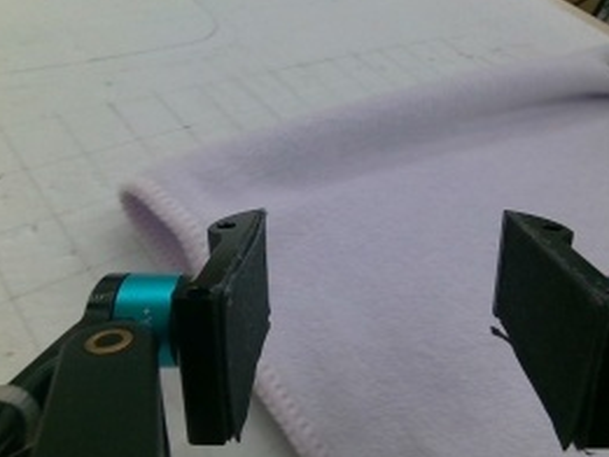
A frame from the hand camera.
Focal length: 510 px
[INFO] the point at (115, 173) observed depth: 7 inches
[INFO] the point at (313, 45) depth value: 11 inches
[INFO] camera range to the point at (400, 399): 6 inches
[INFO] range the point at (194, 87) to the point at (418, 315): 5 inches
